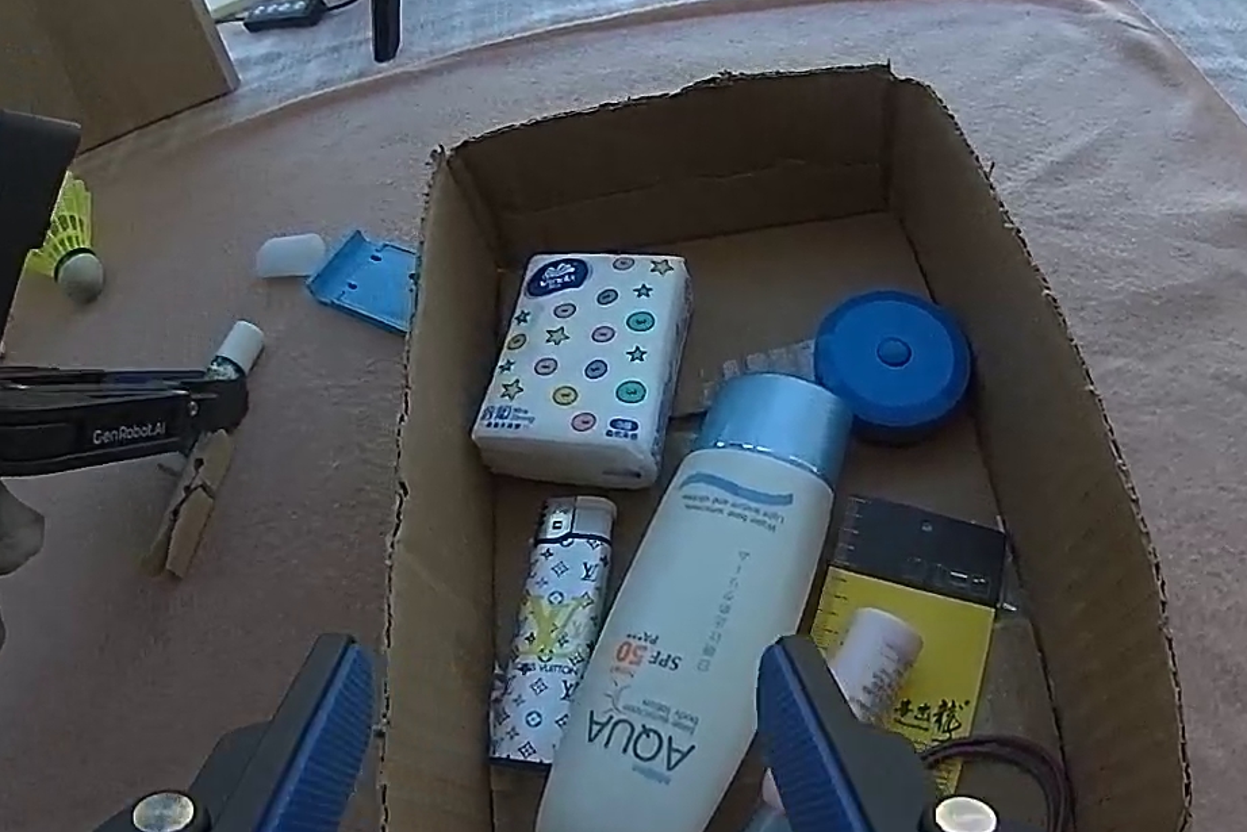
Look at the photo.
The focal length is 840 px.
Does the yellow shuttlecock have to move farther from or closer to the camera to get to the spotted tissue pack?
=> Closer
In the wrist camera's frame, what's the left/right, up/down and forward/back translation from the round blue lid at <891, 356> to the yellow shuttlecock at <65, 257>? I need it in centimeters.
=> Left 36.3 cm, then up 7.1 cm, then forward 14.2 cm
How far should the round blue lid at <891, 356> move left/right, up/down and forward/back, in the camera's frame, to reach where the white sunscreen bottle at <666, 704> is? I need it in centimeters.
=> Left 7.5 cm, then down 8.7 cm, then back 5.0 cm
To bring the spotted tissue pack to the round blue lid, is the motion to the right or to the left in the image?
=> Right
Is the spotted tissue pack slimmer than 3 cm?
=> Nope
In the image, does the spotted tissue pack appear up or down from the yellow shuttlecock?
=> Down
